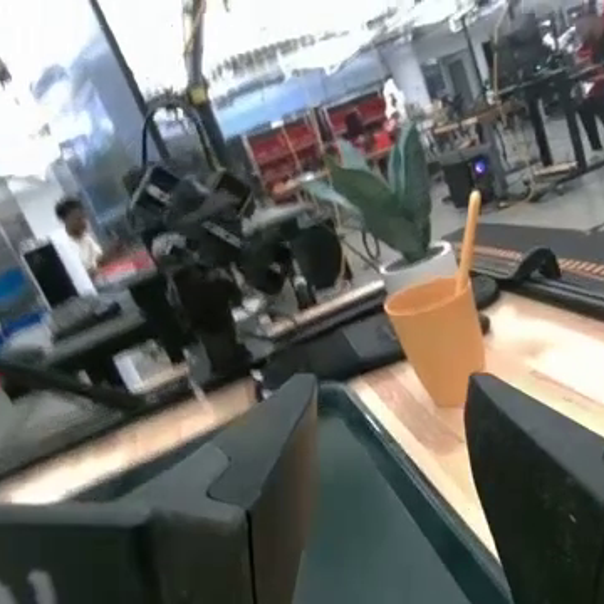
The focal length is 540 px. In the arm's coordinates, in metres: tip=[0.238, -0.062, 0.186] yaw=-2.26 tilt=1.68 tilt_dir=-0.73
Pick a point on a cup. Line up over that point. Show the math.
Cup: pixel (432, 312)
Going straight down, the gripper lands: below the image
Gap right in the image: about 0.036 m
Gap up in the image: about 0.360 m
Image right, in the arm's axes = (cos(yaw), sin(yaw)) = (cos(-2.26), sin(-2.26)) = (-0.636, -0.772)
Image up, in the arm's axes = (-sin(yaw), cos(yaw)) = (0.772, -0.636)
Move = gap right * image right + gap up * image up = 0.036 * (-0.636, -0.772) + 0.360 * (0.772, -0.636) = (0.255, -0.257) m
Goal = tip + move = (0.238, -0.062) + (0.255, -0.257) = (0.493, -0.319) m
Distance to move = sqrt(0.255^2 + (-0.257)^2) = 0.362 m
Lined up already (within 0.02 m)? 0.362 >= 0.02, so no
